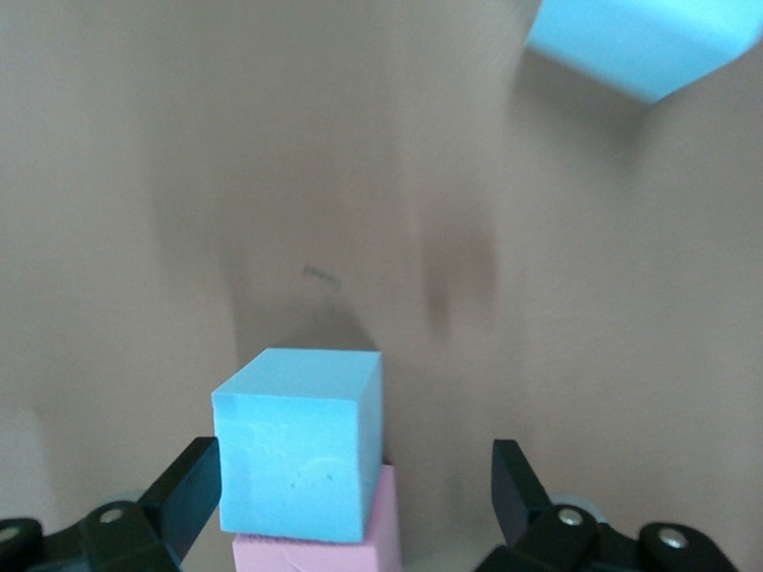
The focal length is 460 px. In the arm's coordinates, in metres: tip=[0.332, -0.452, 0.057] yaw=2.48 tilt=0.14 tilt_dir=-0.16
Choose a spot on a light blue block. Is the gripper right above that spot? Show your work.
Light blue block: at (305, 459)
Where the gripper would land: (361, 451)
Error right in the picture ~ -0.020 m
Error up in the picture ~ -0.003 m
Picture right, in the arm's axes = (cos(yaw), sin(yaw)) = (cos(2.48), sin(2.48)) = (-0.789, 0.614)
Picture up, in the arm's axes = (-sin(yaw), cos(yaw)) = (-0.614, -0.789)
Move = error right * picture right + error up * picture up = -0.020 * (-0.789, 0.614) + (-0.003) * (-0.614, -0.789) = (0.018, -0.010) m
Target = tip + move = (0.332, -0.452) + (0.018, -0.010) = (0.350, -0.462) m
Length of the move = sqrt(0.018**2 + (-0.010)**2) = 0.021 m
Lined up (within 0.02 m)? 0.021 >= 0.02, so no
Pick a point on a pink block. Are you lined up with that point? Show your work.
Pink block: at (323, 554)
Where the gripper would land: (361, 451)
Error right in the picture ~ -0.016 m
Error up in the picture ~ -0.044 m
Picture right, in the arm's axes = (cos(yaw), sin(yaw)) = (cos(2.48), sin(2.48)) = (-0.789, 0.614)
Picture up, in the arm's axes = (-sin(yaw), cos(yaw)) = (-0.614, -0.789)
Move = error right * picture right + error up * picture up = -0.016 * (-0.789, 0.614) + (-0.044) * (-0.614, -0.789) = (0.040, 0.025) m
Target = tip + move = (0.332, -0.452) + (0.040, 0.025) = (0.372, -0.427) m
Length of the move = sqrt(0.040**2 + 0.025**2) = 0.047 m
Lined up (within 0.02 m)? 0.047 >= 0.02, so no
